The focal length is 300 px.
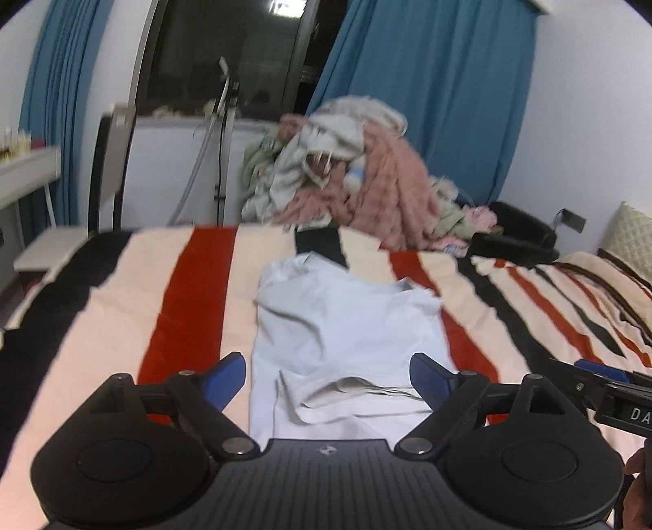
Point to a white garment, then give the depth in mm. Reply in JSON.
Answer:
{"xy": [342, 326], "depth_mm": 377}

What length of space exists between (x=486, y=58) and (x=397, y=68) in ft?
2.254

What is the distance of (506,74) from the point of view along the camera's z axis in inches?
56.06

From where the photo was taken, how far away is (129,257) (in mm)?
417

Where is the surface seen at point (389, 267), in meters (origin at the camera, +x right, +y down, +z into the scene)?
(0.118, -0.033, 0.601)

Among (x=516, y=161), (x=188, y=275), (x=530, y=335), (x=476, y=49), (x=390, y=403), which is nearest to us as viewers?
(x=390, y=403)

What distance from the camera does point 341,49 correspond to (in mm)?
1235

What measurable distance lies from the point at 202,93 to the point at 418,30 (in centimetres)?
129.8

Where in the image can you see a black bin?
(518, 237)

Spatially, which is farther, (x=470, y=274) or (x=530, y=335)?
(x=470, y=274)

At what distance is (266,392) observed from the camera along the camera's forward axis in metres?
0.282

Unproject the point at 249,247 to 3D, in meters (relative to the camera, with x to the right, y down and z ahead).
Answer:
(-0.145, -0.065, 0.526)

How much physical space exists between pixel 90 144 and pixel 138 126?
1.104ft

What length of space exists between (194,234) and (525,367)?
2.101 feet

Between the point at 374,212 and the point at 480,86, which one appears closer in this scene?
the point at 374,212

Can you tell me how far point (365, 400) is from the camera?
0.289 m

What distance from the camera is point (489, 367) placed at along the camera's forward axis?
0.406 m

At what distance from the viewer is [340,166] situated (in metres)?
1.158

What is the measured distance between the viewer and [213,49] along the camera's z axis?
1.217m

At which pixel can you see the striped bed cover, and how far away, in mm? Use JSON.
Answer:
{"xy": [192, 310], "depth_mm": 362}
